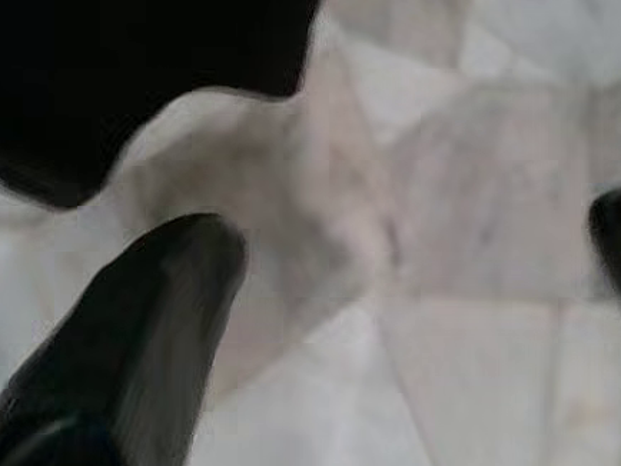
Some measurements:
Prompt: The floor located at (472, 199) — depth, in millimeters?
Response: 733

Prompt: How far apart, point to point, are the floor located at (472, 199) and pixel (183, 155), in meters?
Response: 0.38

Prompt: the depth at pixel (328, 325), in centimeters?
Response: 66

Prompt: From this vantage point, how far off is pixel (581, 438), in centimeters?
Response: 63

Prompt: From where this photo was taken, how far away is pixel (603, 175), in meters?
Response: 0.75

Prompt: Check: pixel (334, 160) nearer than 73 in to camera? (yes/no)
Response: Yes.

